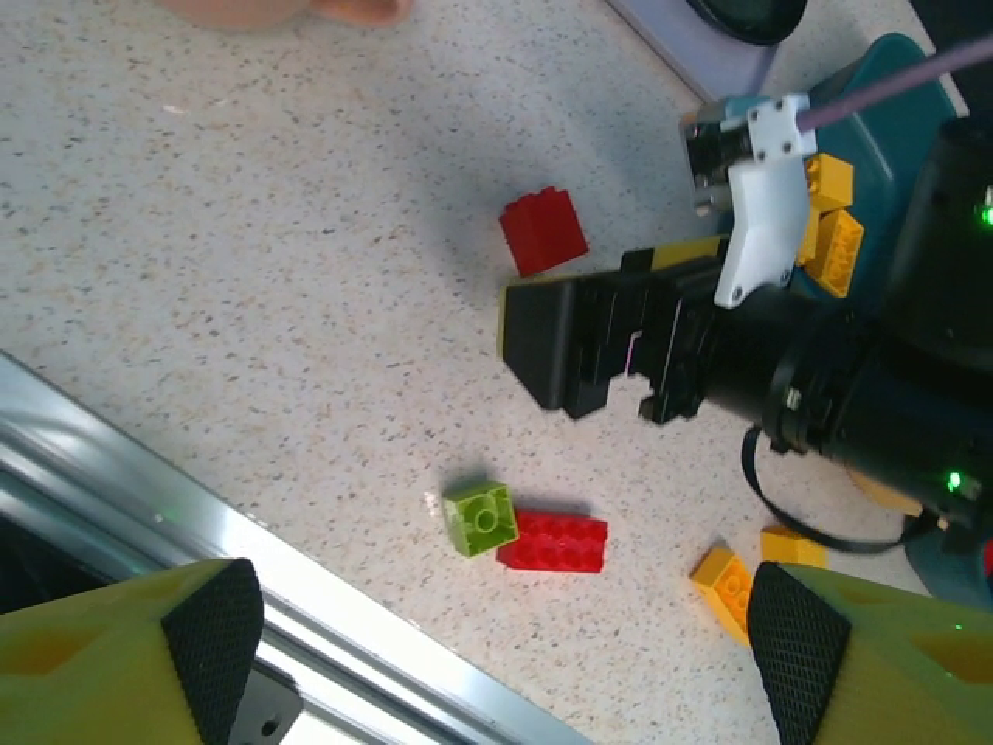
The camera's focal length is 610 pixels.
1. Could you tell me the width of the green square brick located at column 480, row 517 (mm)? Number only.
36
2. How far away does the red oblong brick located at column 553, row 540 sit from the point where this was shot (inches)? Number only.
13.7
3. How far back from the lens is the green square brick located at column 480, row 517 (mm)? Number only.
334
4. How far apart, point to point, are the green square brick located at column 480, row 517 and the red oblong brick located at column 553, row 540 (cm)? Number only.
4.7
